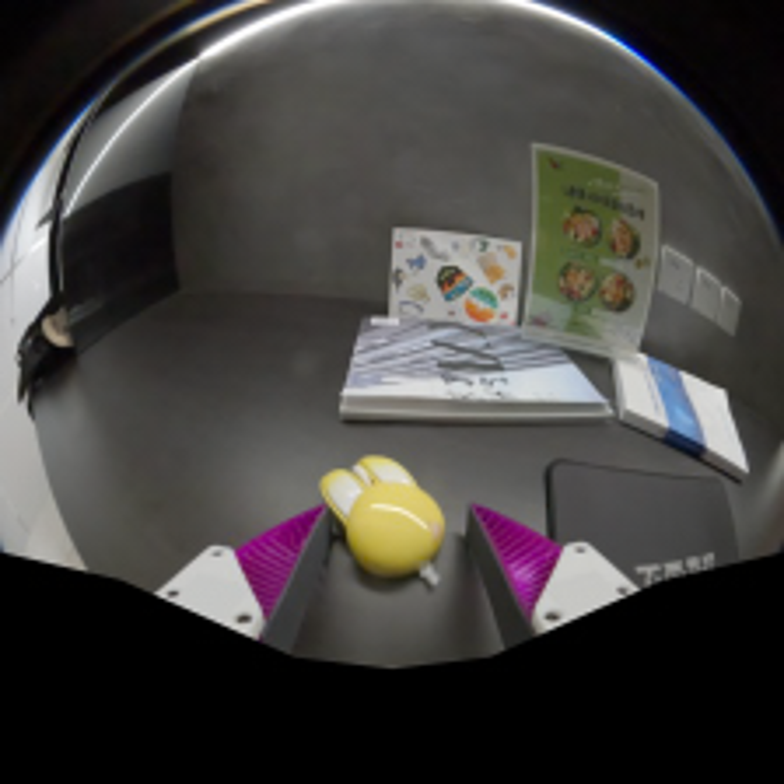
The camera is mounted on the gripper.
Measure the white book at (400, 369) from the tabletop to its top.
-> 2.5 centimeters
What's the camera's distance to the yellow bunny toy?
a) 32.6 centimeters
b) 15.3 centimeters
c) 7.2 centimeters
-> b
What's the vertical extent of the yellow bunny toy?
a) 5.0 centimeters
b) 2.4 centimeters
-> a
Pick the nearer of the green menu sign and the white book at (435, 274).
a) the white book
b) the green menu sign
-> b
